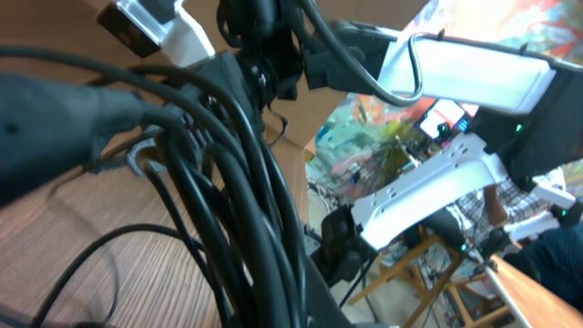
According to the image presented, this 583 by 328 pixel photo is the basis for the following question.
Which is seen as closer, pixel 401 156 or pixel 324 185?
pixel 401 156

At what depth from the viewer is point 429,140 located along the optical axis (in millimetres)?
2315

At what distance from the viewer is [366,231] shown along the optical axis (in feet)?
1.34

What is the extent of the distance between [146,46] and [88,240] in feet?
0.81

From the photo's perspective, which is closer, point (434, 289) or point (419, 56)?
point (419, 56)

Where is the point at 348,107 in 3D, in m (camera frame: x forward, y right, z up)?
(2.393, 0.457, 0.462)

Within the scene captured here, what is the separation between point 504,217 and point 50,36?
1.80 m

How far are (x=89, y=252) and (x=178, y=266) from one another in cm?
10.5

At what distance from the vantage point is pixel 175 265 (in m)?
0.39

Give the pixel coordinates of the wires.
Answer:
(246,200)

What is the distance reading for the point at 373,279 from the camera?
79.20 inches

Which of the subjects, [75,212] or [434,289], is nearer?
[75,212]

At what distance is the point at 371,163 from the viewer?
2.63 meters

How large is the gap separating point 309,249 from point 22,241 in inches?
16.17

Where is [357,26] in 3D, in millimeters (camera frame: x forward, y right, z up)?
(270, 60, 127)

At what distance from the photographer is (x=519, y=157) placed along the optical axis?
331 mm

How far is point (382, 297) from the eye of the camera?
208.7cm

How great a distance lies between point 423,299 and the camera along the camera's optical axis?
7.026 ft
